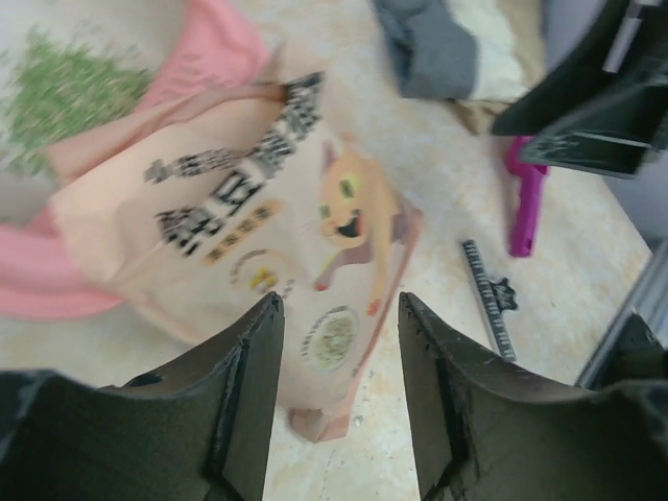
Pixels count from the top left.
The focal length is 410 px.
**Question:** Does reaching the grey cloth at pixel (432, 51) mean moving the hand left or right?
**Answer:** right

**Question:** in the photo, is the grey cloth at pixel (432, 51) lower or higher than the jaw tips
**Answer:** higher

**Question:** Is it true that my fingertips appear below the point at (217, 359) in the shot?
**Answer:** no

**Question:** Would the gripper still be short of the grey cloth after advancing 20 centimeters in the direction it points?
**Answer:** yes

